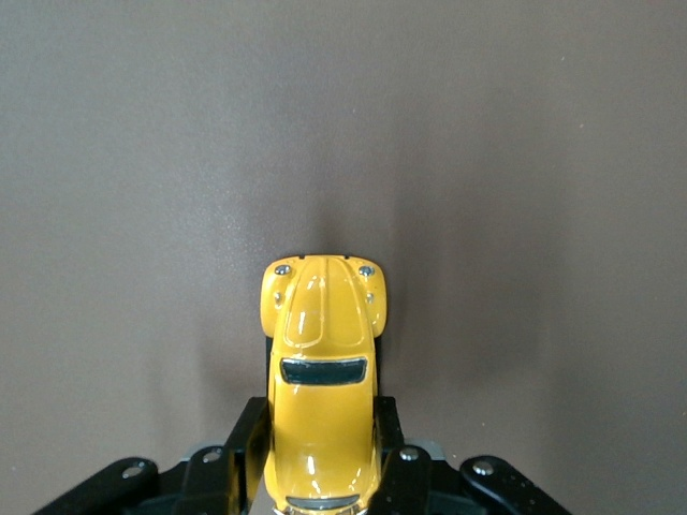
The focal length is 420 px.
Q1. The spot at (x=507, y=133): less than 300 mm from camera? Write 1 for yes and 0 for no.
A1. 1

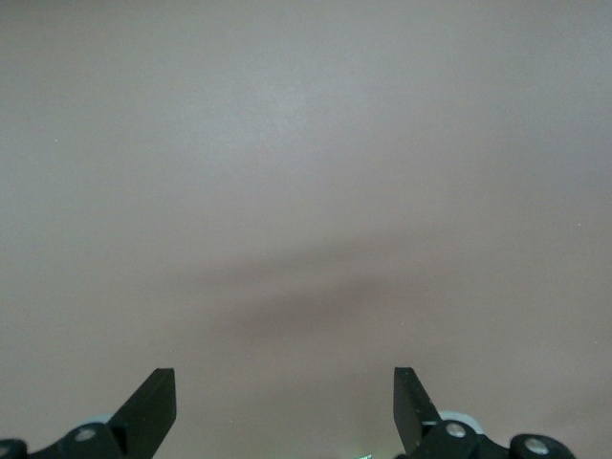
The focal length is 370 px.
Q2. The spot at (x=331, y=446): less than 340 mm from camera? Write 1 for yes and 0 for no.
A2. 0

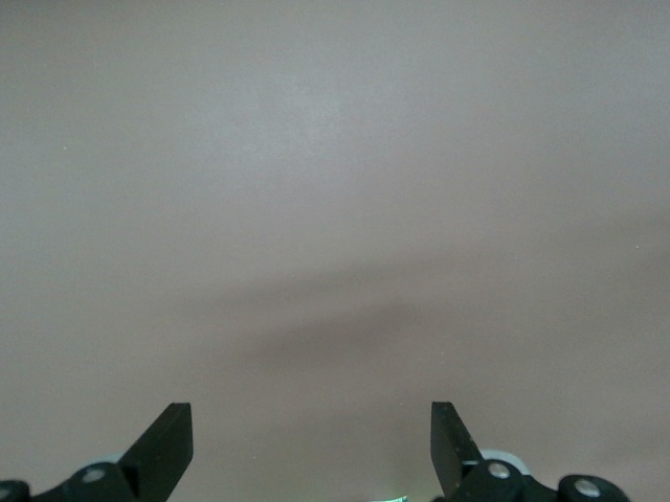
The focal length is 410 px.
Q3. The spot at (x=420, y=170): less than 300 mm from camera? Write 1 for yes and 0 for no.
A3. 0

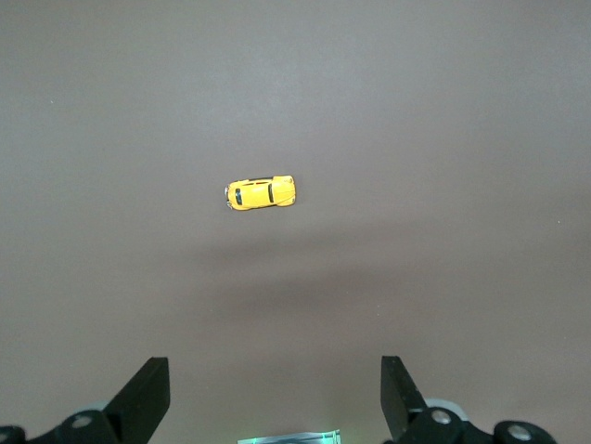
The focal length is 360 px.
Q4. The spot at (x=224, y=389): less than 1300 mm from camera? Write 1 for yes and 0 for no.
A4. 1

